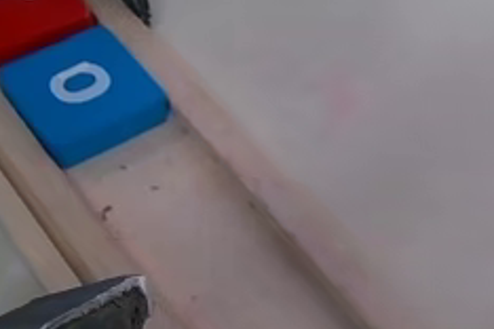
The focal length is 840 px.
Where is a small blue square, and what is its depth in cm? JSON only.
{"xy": [83, 93], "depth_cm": 21.4}
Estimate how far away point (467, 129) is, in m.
0.23
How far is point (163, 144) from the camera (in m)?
0.22
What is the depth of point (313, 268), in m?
0.20
